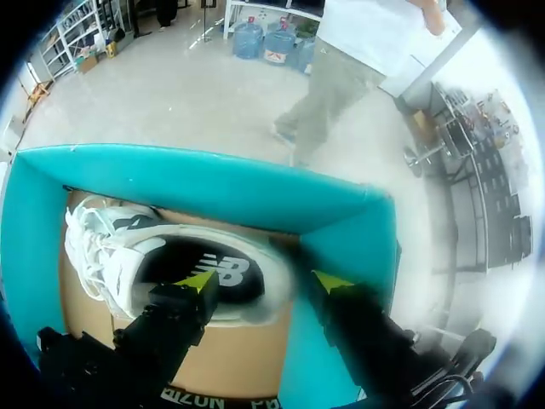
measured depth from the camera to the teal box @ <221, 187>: 10 centimetres.
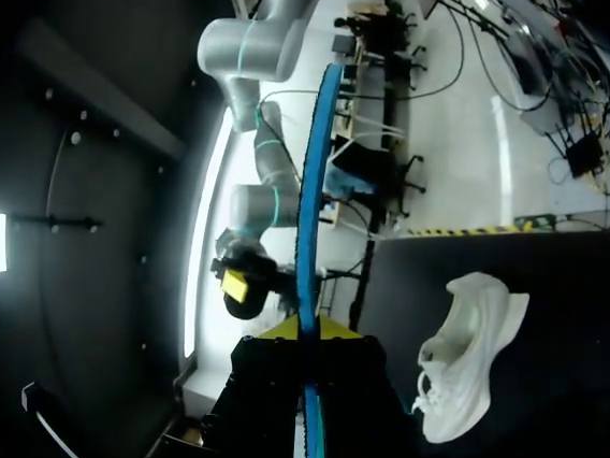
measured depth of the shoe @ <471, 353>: 18 centimetres.
